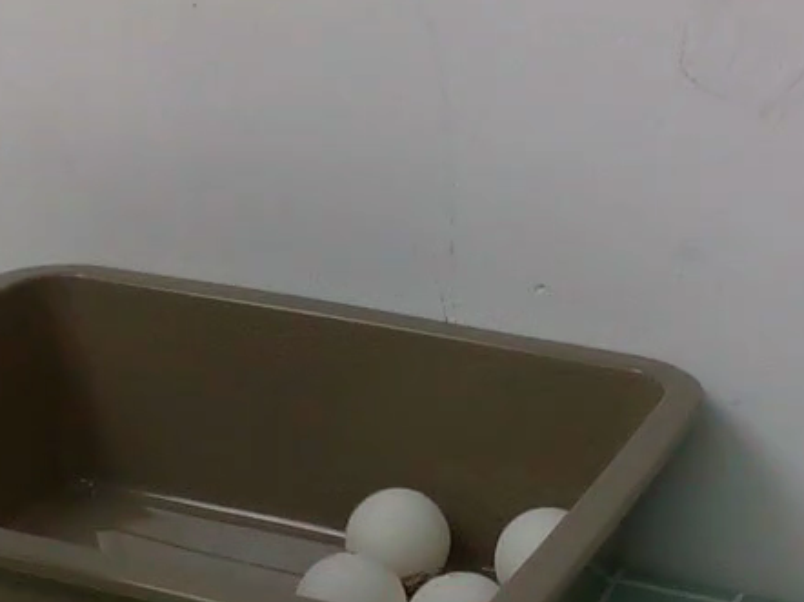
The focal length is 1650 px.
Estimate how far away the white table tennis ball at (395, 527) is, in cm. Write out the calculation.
True span ≈ 3.8 cm
Endpoints: (356, 508), (447, 553)
Span in the image = √((447 - 356)² + (553 - 508)²) = 102 px
Depth = focal length · true span / span in the image = 1650 · 3.8 / 102 = 61.5 cm
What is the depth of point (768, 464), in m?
0.615
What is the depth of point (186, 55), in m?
0.638
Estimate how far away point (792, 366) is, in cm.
59.5
